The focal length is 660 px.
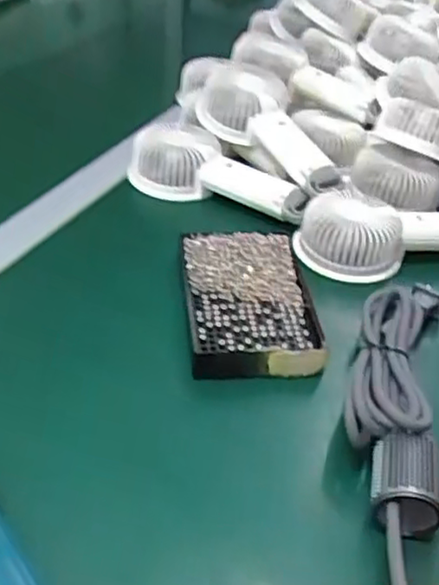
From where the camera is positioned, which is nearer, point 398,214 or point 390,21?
point 398,214

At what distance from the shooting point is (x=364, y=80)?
69.2cm

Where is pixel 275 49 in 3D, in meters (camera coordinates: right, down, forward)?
(0.057, -0.246, 0.676)

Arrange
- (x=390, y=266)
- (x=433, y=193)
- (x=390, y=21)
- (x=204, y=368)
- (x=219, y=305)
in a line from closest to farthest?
1. (x=204, y=368)
2. (x=219, y=305)
3. (x=390, y=266)
4. (x=433, y=193)
5. (x=390, y=21)

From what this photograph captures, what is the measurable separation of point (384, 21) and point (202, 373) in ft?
1.604

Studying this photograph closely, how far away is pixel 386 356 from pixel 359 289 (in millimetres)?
120

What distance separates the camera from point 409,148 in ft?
1.882

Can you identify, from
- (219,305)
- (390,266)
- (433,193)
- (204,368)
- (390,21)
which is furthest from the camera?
(390,21)

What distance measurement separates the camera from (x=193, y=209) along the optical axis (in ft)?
1.993

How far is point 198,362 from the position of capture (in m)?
0.425

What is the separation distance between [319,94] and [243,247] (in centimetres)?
24.7

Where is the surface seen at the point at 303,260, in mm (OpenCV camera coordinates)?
(69, -26, 538)

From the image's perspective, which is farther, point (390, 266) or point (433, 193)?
point (433, 193)

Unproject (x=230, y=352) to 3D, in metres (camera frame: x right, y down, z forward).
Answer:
(0.007, 0.039, 0.432)

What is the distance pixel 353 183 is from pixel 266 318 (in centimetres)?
20.2

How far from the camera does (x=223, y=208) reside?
60.0cm

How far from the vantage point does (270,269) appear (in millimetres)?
500

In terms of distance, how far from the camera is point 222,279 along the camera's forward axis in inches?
19.25

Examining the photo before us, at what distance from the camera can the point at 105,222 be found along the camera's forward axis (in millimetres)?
572

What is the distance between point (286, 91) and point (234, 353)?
0.335 meters

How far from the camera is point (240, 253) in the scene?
50.7 centimetres

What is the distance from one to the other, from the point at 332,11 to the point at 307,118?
0.174m
